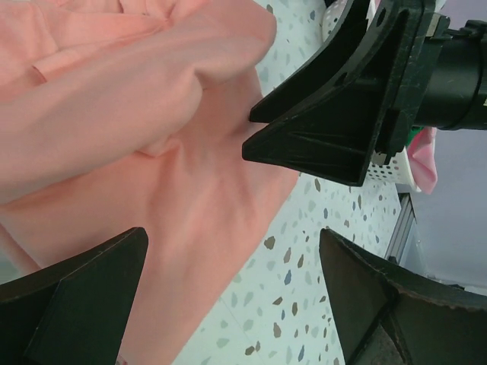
Q: is the gripper right of the cloth at pixel <421, 147>
Yes or no?
A: No.
Q: How much does the wrist need to advance for the fingertips to be even with the cloth at pixel <421, 147>?
A: 26.4 cm.
